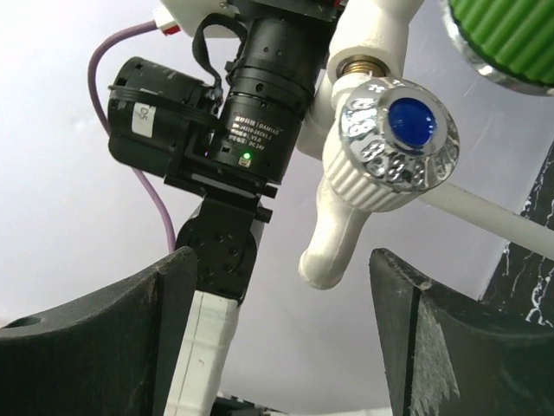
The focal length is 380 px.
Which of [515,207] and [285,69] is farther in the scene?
[515,207]

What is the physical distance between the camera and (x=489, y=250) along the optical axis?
625 mm

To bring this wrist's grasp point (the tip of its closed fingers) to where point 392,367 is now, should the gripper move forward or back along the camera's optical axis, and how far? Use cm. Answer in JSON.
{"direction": "back", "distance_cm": 3.6}

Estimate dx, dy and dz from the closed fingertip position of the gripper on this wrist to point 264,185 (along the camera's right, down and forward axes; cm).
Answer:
(-1.0, -3.5, 10.9)

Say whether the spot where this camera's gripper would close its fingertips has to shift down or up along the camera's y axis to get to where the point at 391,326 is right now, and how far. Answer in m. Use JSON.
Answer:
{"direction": "down", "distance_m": 0.018}

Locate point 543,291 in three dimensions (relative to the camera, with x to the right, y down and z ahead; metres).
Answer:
(0.361, 0.113, 0.480)

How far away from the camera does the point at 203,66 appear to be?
0.30 m

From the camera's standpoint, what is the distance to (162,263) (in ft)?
0.41

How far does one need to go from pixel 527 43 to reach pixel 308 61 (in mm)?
203

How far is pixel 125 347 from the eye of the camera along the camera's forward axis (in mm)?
91

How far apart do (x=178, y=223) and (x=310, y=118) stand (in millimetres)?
440

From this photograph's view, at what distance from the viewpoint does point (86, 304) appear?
9.2 centimetres

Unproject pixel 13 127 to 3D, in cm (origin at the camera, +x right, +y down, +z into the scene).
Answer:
(-42.4, -12.9, 63.1)

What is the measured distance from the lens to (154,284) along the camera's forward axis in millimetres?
109

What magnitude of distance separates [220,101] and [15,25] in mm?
547

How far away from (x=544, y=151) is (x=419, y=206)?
21.9cm

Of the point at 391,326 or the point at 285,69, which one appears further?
the point at 285,69

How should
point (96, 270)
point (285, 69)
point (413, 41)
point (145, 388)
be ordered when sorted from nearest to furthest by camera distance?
point (145, 388), point (285, 69), point (413, 41), point (96, 270)

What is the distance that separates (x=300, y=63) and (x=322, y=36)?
23mm

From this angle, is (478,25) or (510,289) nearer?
(478,25)

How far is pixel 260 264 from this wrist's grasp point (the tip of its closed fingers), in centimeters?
50.7

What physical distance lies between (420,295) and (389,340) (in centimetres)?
3.1

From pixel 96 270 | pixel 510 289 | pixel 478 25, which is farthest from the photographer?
pixel 96 270

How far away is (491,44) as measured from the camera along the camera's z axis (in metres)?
0.07

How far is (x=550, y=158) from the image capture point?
0.56 meters

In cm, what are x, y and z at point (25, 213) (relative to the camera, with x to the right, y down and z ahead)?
(-41.8, 1.0, 64.9)

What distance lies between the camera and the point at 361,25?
17.5 cm
